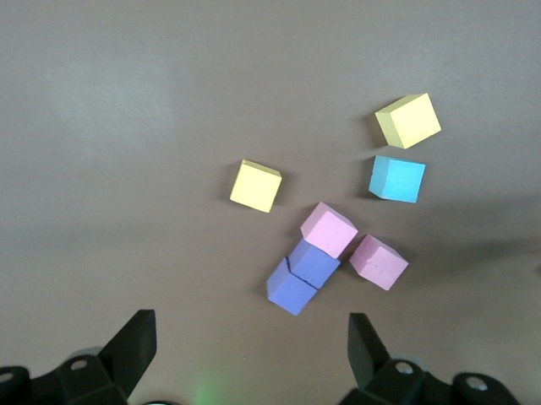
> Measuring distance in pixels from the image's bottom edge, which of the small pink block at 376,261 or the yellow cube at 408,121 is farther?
the yellow cube
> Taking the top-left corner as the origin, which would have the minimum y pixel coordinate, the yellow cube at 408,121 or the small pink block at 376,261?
the yellow cube
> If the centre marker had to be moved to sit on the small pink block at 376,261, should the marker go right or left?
right
